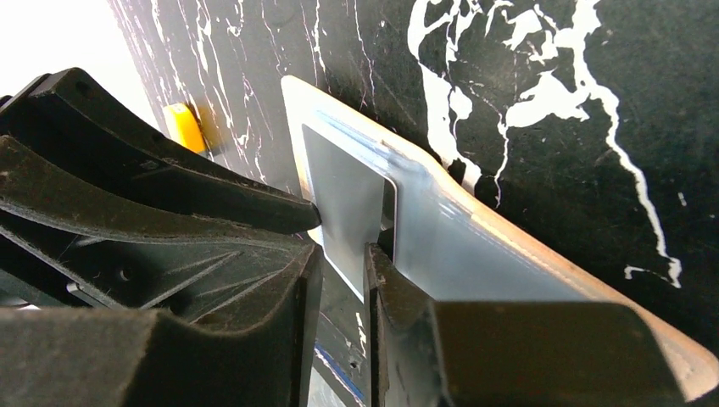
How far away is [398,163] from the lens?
124 millimetres

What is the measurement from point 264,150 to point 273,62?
7.2 cm

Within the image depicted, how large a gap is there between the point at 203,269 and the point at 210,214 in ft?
0.11

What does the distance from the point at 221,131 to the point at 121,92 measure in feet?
1.20

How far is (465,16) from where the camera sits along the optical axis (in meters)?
0.09

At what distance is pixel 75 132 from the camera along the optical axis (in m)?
0.14

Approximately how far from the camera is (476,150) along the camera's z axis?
10.4cm

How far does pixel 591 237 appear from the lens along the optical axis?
8.7 cm

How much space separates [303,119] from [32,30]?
53.3cm

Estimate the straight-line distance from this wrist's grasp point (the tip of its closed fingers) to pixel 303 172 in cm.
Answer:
5.5

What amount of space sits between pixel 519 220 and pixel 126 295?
14.7cm

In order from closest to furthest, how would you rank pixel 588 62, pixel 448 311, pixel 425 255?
pixel 448 311 < pixel 588 62 < pixel 425 255

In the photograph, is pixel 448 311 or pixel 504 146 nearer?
pixel 448 311

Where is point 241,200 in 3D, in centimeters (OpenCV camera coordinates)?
(-5.6, -0.3, 17.3)

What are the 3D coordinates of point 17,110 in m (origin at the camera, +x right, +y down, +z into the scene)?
(-0.123, -0.035, 0.131)

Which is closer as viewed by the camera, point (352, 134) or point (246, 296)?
point (246, 296)

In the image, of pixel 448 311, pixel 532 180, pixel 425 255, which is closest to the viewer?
pixel 448 311

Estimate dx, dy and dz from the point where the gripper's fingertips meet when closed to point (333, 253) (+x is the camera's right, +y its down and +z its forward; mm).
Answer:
(-7, 7, 51)

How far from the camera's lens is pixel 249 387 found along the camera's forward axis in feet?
0.20

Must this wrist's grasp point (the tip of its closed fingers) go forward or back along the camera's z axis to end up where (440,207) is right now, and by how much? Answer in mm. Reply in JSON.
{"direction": "back", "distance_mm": 34}

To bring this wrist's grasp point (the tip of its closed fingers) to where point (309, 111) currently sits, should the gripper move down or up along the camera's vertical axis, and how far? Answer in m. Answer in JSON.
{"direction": "up", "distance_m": 0.059}

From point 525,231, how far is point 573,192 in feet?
0.06

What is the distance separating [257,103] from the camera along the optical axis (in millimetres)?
217

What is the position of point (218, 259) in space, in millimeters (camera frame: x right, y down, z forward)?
(-59, 22, 153)

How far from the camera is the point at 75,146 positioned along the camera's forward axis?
0.487ft

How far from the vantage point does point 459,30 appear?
0.302 ft

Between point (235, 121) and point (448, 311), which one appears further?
point (235, 121)
